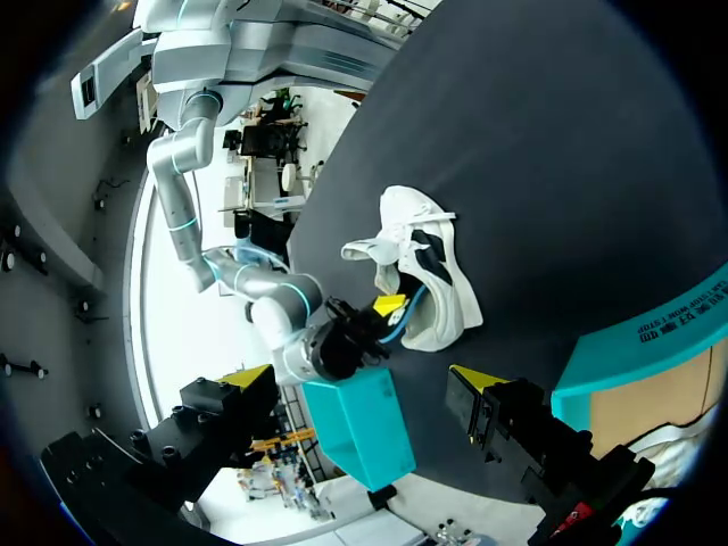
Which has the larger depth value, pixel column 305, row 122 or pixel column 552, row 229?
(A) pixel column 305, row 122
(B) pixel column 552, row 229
A
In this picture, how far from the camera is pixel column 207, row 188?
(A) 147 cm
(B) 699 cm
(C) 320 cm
C
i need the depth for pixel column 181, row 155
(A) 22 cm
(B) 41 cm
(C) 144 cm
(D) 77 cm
B
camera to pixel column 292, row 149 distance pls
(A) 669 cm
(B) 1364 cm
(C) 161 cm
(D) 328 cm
D
